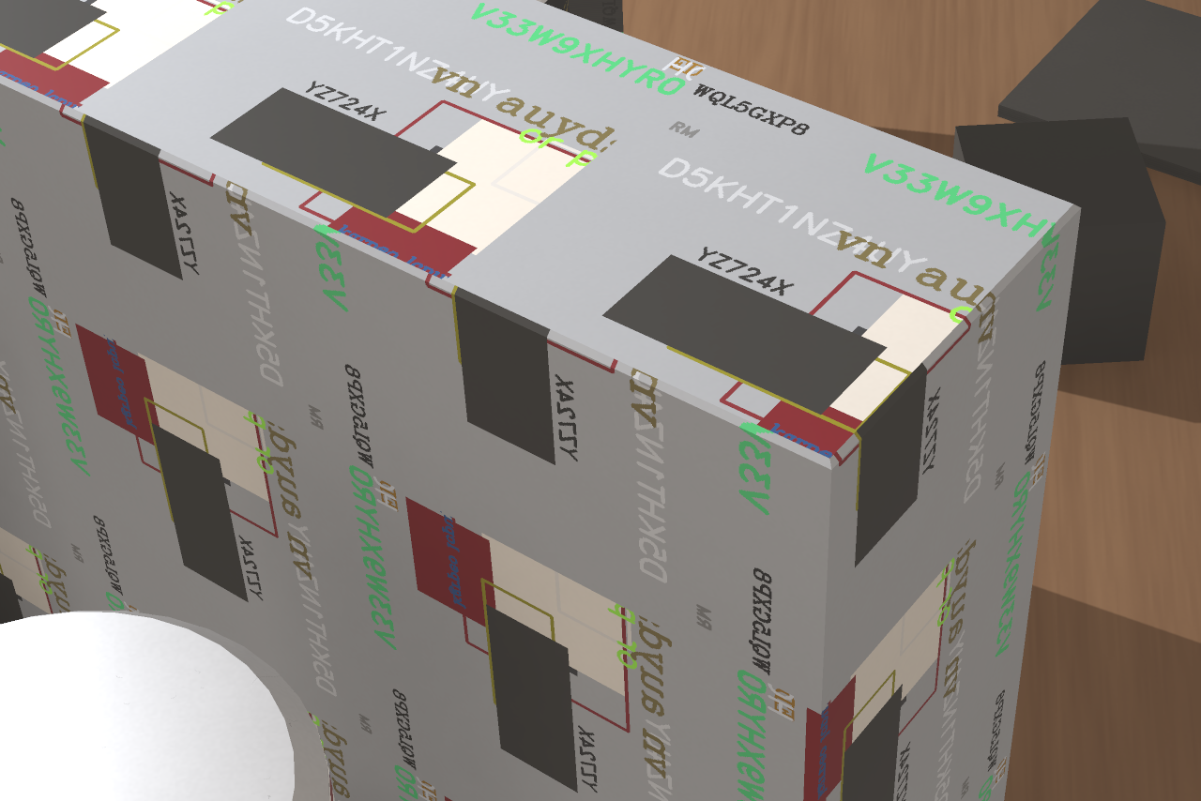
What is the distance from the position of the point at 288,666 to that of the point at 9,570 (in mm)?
79

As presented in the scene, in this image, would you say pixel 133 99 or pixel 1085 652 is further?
pixel 1085 652

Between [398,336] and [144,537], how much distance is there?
103 millimetres

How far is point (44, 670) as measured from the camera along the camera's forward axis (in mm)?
312

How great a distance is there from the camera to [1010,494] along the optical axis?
328 millimetres

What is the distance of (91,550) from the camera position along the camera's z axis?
1.343ft

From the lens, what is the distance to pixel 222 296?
0.332m

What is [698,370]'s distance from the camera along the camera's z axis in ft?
0.927

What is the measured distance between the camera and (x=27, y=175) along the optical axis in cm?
34.7

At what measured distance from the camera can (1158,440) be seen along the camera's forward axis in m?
0.497

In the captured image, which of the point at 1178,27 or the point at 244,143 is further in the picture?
the point at 1178,27

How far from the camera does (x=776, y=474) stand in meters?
0.277

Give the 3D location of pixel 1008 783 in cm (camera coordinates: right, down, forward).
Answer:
(7.6, 7.2, 42.9)

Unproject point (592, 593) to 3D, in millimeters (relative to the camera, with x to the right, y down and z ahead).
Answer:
(-1, 27, 316)

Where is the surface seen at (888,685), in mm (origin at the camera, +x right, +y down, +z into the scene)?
(40, 39, 317)

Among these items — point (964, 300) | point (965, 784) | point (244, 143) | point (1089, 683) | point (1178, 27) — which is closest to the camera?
point (964, 300)

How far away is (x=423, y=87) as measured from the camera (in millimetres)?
331

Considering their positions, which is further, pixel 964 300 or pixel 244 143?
pixel 244 143

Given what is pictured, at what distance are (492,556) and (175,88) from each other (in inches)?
3.23

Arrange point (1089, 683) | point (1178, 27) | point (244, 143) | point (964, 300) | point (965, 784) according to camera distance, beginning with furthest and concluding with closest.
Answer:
point (1178, 27)
point (1089, 683)
point (965, 784)
point (244, 143)
point (964, 300)

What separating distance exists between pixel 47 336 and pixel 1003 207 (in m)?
0.160

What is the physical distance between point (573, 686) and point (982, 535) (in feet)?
0.206

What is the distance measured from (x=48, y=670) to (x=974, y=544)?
0.425ft
